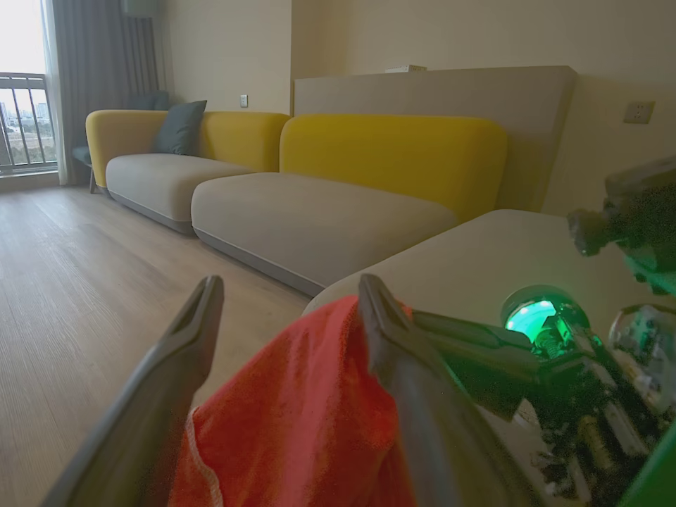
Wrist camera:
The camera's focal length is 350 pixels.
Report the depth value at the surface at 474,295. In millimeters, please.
Roughly 650 millimeters
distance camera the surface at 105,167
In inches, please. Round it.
Roughly 95 inches
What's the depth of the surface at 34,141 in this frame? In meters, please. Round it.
Roughly 2.78 meters
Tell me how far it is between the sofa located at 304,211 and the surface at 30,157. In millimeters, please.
Roughly 3196 millimeters
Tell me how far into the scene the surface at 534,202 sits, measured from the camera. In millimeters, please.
Roughly 1531 millimeters
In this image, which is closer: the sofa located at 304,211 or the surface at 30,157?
The sofa located at 304,211
